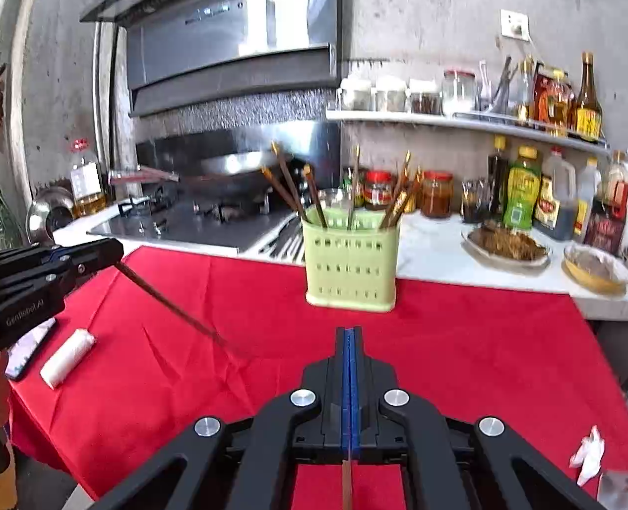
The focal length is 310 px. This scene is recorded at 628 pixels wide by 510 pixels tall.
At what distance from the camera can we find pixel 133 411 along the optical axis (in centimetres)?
29.1

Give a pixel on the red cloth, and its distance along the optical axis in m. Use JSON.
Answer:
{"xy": [467, 349], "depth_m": 0.360}

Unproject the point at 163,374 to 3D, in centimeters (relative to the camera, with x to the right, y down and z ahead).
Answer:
(-20.3, 15.5, 35.0)

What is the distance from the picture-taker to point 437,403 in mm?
292

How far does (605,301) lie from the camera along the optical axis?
40.6 centimetres

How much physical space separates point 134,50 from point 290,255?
3.726 feet

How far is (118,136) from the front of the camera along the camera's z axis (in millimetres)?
1175

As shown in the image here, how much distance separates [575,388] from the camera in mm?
255

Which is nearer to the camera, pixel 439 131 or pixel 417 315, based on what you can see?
pixel 417 315

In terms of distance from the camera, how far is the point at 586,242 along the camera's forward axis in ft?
1.886

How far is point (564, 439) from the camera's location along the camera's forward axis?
0.202m

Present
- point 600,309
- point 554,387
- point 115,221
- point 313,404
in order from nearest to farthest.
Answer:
point 313,404, point 554,387, point 600,309, point 115,221

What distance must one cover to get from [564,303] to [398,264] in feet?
1.120

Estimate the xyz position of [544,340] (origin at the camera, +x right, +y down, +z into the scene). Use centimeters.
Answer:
(33.8, 12.7, 34.4)

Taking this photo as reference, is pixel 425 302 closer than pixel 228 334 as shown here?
No

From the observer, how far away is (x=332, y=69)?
30.07 inches

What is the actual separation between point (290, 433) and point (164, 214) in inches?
40.50

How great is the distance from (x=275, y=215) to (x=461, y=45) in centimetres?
73.7
